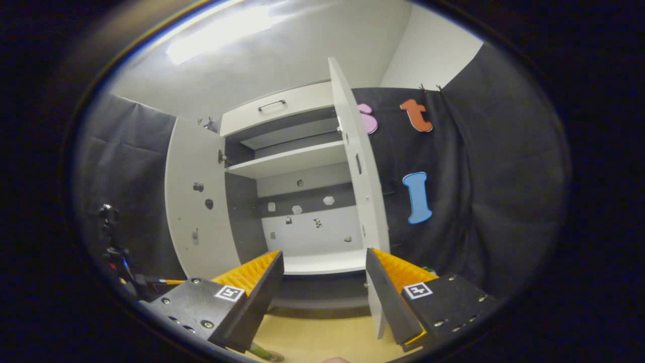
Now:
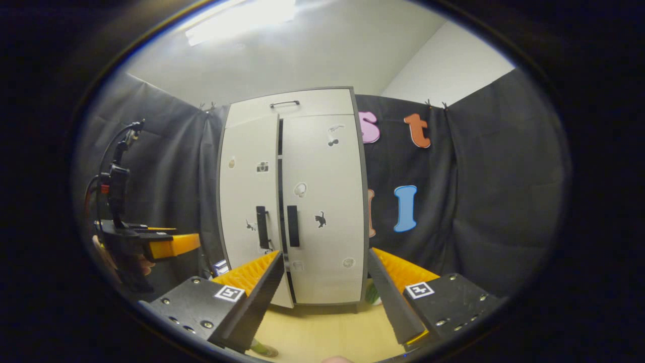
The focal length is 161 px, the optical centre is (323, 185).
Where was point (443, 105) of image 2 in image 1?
[437, 87]
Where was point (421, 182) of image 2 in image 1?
[430, 167]
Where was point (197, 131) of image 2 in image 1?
hidden
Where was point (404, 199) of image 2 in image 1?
[415, 188]
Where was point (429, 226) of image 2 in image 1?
[447, 214]
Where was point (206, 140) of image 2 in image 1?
hidden
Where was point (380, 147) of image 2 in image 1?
[380, 137]
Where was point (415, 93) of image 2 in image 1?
[409, 80]
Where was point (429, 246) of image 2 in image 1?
[450, 235]
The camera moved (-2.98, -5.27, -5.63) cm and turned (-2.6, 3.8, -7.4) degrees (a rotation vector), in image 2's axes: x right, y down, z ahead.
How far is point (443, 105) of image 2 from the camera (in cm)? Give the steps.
Same point in image 1: (437, 87)
Lens distortion: too large to triangulate
Depth by eye ~ 95.3 cm
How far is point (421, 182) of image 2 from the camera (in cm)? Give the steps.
Same point in image 1: (430, 167)
Lens distortion: too large to triangulate
Depth by eye ~ 91.0 cm
